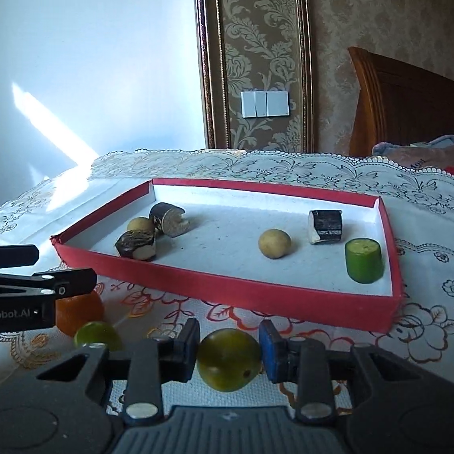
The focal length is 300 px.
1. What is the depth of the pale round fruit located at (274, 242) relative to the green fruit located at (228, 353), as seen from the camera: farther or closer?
Farther.
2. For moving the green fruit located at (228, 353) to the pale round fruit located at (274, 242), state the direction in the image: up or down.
Up.
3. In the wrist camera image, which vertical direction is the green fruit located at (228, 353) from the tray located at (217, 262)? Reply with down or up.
Down.
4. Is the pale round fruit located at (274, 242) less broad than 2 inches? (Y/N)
Y.
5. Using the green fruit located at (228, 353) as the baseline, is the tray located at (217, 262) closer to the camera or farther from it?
Farther.
